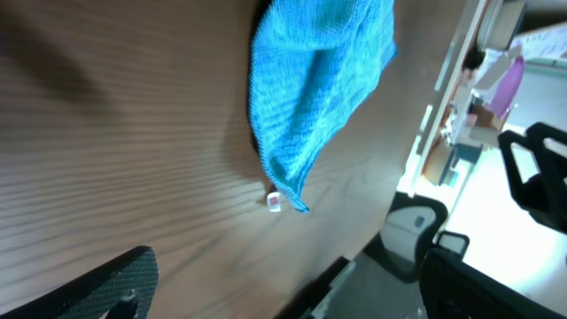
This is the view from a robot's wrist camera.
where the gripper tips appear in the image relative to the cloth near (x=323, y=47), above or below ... below
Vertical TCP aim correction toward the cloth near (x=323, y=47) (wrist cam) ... up
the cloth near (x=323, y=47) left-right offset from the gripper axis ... right 2.9 cm
